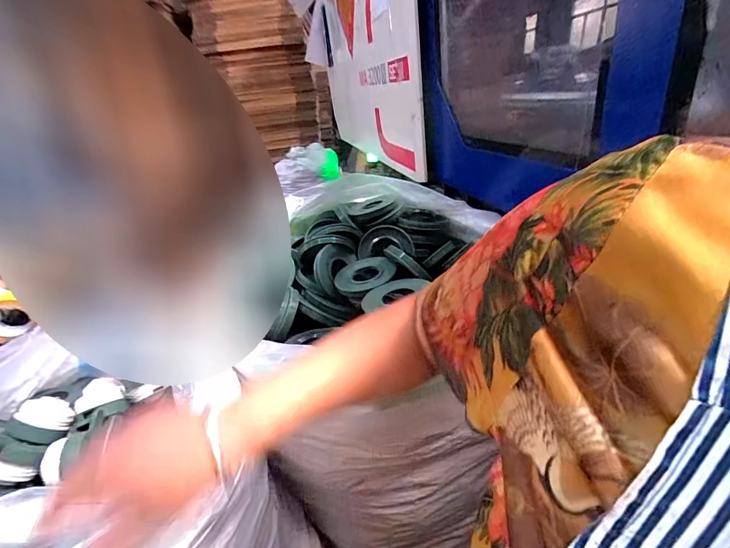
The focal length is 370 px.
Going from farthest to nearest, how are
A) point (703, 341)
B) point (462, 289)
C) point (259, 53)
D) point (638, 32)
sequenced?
point (259, 53) → point (638, 32) → point (462, 289) → point (703, 341)

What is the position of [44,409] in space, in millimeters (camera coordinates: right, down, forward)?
(-479, 203, 552)

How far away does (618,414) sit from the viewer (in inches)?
5.64

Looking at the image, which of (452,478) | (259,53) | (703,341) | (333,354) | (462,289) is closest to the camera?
(703,341)

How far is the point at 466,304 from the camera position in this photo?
9.83 inches

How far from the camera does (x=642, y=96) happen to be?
0.529 m

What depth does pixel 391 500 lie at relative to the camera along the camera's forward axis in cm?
65.7

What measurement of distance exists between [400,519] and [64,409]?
594 mm

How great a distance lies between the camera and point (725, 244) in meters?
0.129

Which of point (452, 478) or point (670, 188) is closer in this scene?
point (670, 188)

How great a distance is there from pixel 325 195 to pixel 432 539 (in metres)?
0.831

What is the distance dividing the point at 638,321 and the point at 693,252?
31 mm

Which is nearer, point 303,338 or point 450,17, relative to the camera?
point 303,338

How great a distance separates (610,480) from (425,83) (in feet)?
3.731

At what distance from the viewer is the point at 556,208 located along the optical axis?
6.85 inches

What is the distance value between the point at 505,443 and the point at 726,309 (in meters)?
0.110

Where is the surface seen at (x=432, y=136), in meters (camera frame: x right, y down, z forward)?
(0.218, -0.444, 1.189)

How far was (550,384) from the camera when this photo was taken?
0.154 m

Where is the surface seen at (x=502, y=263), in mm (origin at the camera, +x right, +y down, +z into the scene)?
(76, -6, 204)

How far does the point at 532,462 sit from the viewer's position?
168 millimetres

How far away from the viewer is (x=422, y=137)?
1158 mm
